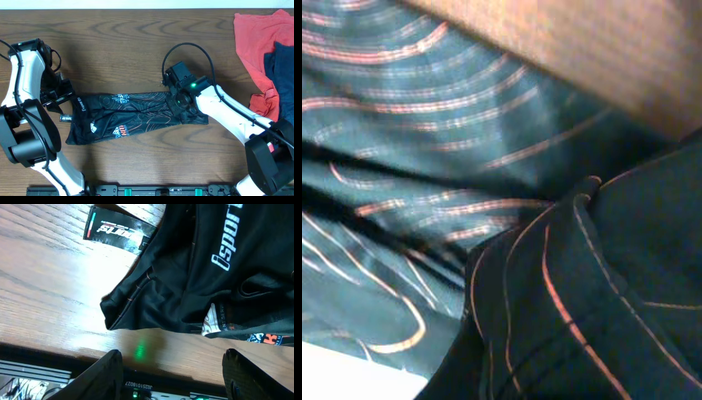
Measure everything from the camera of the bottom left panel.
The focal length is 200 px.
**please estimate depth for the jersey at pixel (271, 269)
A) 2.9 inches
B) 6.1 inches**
B

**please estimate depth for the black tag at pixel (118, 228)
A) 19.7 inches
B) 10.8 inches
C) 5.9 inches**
C

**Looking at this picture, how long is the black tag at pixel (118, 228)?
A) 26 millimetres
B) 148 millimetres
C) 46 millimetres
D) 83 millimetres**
C

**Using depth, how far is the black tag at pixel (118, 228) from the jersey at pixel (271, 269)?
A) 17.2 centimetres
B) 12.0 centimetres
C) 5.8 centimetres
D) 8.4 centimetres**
B

